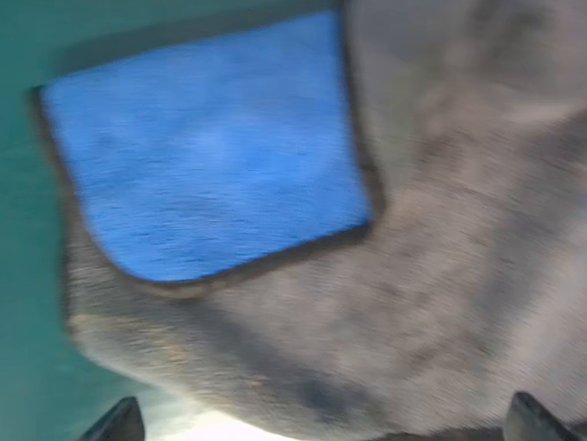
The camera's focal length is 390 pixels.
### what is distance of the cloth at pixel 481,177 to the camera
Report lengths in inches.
6.9 in

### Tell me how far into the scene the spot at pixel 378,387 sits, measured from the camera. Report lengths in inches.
7.8 in

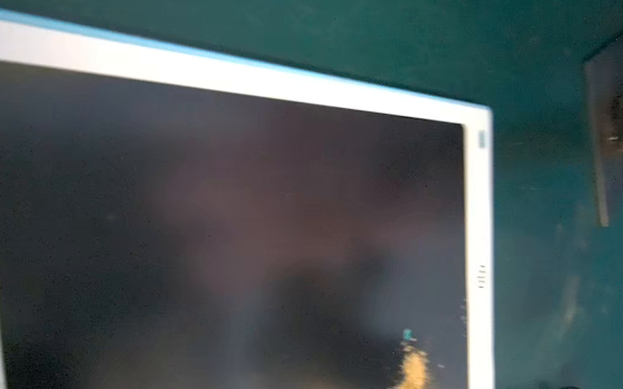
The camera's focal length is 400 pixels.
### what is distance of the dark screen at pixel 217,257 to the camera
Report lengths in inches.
5.3 in

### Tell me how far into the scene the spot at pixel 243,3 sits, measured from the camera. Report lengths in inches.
5.8 in

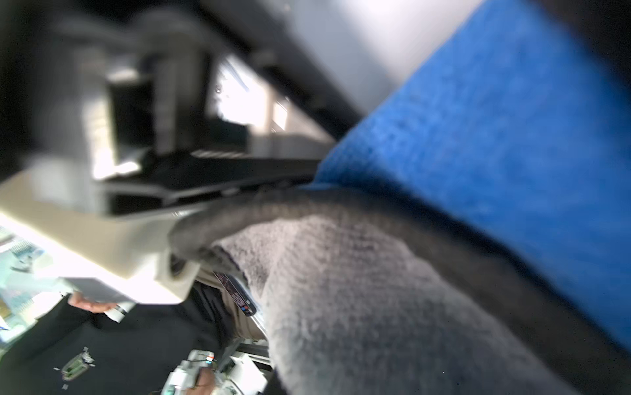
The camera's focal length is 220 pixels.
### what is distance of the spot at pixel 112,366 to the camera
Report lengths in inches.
25.1 in

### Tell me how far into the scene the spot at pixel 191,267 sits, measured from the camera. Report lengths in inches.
4.1 in

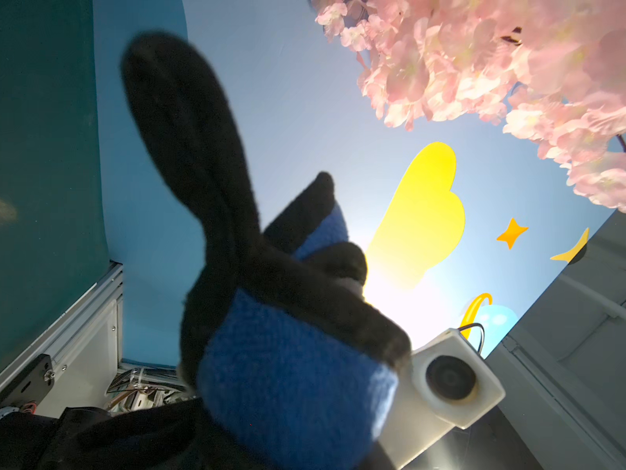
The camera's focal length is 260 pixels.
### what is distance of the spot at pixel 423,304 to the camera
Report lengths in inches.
24.3 in

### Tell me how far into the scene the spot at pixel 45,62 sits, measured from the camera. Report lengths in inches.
10.2 in

